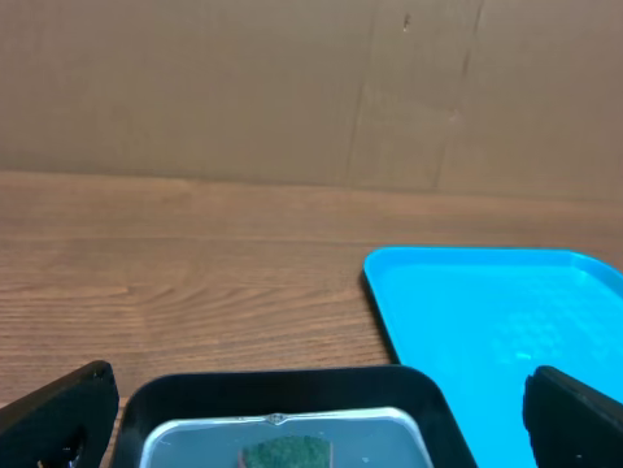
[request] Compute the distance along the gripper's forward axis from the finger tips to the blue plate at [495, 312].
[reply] about 26 cm
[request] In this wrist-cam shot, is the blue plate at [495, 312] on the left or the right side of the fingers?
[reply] right
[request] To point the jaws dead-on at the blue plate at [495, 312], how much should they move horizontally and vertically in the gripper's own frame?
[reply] right 17 cm, down 17 cm
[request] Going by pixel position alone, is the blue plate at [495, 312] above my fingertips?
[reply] yes
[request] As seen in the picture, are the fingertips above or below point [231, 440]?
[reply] above
